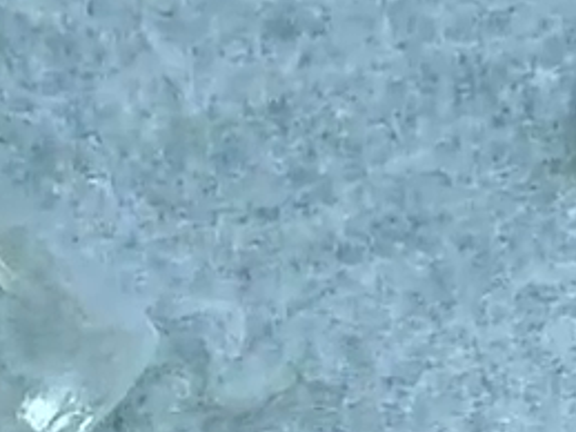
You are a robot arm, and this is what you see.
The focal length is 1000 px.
Looking through the camera, the point at column 179, row 14 is about 18.5 cm away.
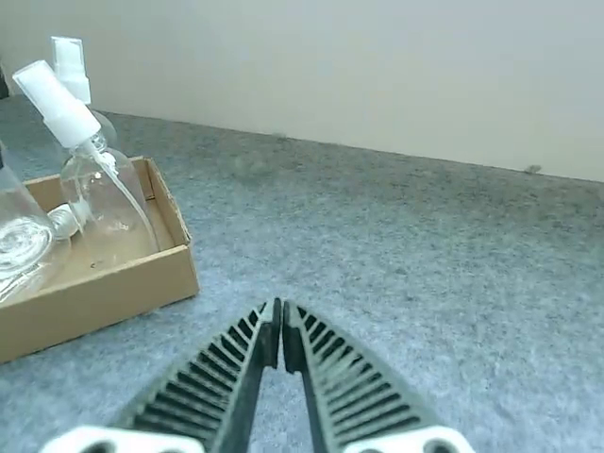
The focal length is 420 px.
Looking through the camera, the point at column 549, row 288 is about 28.2 cm away.
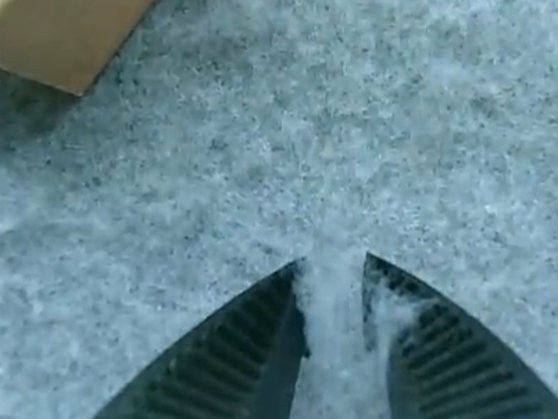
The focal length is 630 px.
Looking through the camera, the point at column 315, row 358 is about 13.4 cm away.
